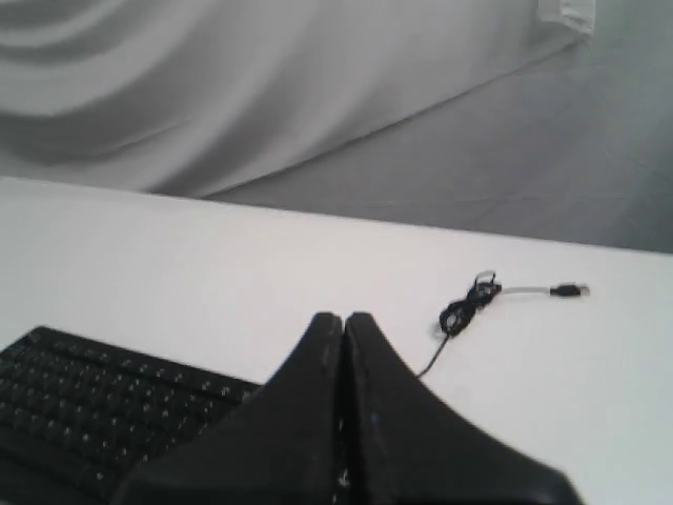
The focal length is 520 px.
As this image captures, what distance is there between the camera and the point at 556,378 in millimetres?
442

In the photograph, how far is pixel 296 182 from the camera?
0.989 metres

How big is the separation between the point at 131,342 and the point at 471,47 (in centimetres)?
62.1

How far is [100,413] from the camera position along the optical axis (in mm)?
402

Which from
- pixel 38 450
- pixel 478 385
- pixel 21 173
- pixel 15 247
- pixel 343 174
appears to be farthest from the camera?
pixel 21 173

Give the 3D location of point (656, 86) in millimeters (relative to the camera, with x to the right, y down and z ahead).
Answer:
(460, -207, 751)

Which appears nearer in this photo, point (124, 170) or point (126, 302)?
point (126, 302)

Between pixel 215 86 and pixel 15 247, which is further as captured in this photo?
pixel 215 86

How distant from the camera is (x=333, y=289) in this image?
59.4cm

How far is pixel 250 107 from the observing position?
858 mm

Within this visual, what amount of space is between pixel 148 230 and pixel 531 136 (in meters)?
0.623

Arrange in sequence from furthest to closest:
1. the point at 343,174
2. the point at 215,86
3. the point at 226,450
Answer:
the point at 343,174, the point at 215,86, the point at 226,450

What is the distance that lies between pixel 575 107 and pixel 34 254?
2.697 ft

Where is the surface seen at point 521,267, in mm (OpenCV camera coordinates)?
(220, 44, 619)

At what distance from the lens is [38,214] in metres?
0.878

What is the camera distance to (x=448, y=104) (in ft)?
2.806

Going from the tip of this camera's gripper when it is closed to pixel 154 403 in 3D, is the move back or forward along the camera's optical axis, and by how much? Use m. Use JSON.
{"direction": "forward", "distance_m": 0.286}

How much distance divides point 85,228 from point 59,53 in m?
0.304

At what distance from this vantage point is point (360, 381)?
8.5 centimetres

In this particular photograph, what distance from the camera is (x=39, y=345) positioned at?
0.489 meters

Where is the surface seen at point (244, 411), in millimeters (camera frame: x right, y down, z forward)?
(-13, 25, 73)

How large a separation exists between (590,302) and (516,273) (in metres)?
0.087

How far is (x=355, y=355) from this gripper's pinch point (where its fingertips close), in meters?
0.029

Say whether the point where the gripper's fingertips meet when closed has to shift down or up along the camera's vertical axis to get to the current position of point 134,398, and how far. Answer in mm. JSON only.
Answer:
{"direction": "down", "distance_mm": 98}

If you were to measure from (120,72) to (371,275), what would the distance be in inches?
21.82

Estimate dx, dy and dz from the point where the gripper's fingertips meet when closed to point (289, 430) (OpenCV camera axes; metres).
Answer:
(-0.008, -0.008, -0.053)

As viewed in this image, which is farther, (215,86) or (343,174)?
(343,174)
